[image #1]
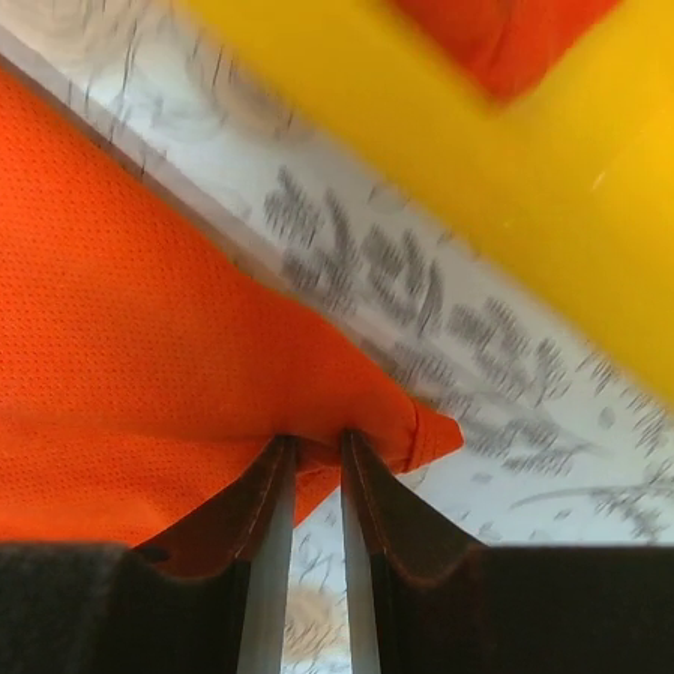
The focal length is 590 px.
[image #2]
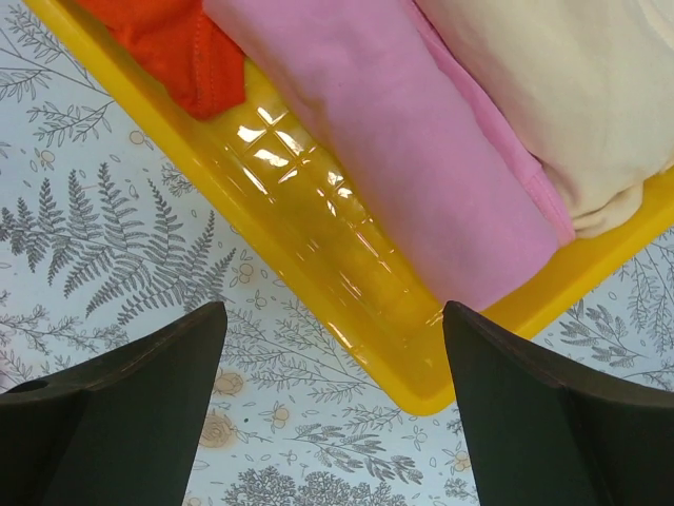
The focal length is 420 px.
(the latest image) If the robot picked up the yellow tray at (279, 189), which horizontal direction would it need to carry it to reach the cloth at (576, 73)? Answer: right
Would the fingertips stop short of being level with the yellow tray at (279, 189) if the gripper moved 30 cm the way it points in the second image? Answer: No.
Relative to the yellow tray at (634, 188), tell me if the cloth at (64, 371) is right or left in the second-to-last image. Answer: left
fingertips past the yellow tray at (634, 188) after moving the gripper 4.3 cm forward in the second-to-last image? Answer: Yes.
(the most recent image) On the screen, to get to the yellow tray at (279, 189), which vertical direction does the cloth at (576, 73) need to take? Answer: down
